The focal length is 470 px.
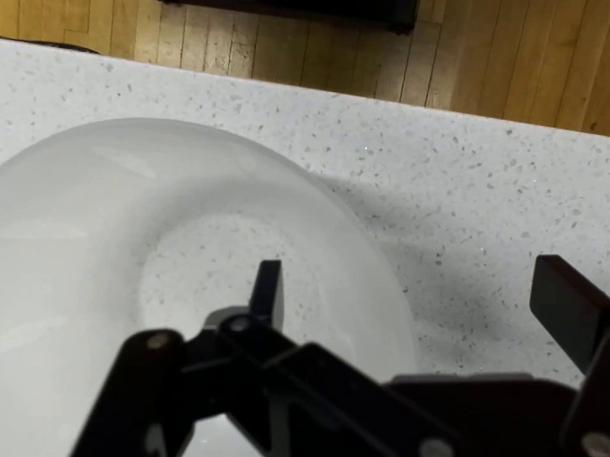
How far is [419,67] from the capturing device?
1.05m

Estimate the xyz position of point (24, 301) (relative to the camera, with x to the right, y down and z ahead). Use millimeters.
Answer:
(-124, 33, 211)

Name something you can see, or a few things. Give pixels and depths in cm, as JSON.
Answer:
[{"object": "translucent plastic bowl", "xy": [100, 273], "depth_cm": 24.3}, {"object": "speckled white countertop", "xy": [514, 190], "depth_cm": 24.7}]

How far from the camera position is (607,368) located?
0.09 meters

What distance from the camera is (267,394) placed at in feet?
0.32

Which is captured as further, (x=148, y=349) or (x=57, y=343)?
(x=57, y=343)

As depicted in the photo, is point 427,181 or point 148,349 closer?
point 148,349

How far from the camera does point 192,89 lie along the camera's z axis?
0.25 m

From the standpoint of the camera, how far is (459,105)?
1061mm

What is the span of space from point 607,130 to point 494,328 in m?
1.01

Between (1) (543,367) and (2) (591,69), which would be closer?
(1) (543,367)

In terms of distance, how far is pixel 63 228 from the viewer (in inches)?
8.30

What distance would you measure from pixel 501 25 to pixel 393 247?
96.7 centimetres

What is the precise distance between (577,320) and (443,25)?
1.05 meters

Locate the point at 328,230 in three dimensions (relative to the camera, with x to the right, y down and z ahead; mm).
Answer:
(12, 1, 239)

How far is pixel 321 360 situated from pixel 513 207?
193mm

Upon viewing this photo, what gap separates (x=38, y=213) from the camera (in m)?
0.20

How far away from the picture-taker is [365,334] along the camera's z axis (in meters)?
0.24
